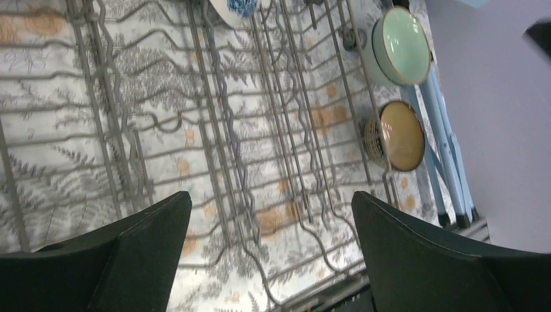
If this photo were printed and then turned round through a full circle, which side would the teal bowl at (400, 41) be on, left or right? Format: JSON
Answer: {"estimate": "right"}
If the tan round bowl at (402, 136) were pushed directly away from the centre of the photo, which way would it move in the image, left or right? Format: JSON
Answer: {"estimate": "right"}
